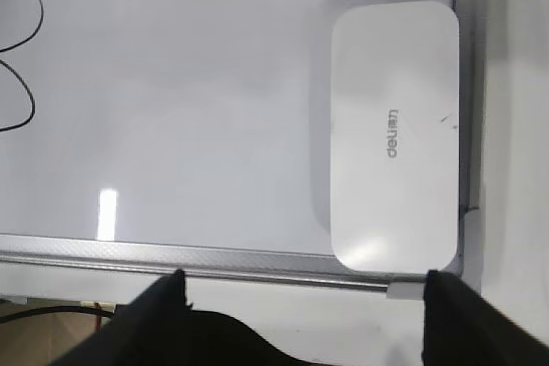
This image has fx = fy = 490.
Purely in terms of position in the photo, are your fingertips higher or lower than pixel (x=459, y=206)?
Lower.

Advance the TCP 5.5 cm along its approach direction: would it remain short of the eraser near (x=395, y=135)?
Yes.

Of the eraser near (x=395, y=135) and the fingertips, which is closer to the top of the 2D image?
The eraser near (x=395, y=135).

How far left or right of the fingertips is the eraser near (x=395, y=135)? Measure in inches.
1.9 in right.

